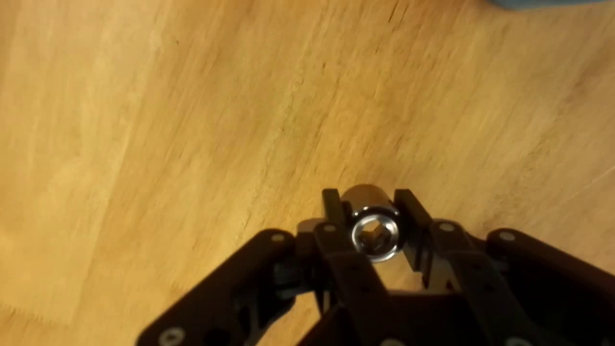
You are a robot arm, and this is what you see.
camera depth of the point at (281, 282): 11.7 centimeters
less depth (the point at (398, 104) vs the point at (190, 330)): the point at (190, 330)
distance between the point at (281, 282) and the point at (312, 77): 12.9 centimeters
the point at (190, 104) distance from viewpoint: 21.1 centimeters
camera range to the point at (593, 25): 19.7 centimeters
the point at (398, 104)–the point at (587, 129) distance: 11.6 centimeters
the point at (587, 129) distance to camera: 21.2 centimeters
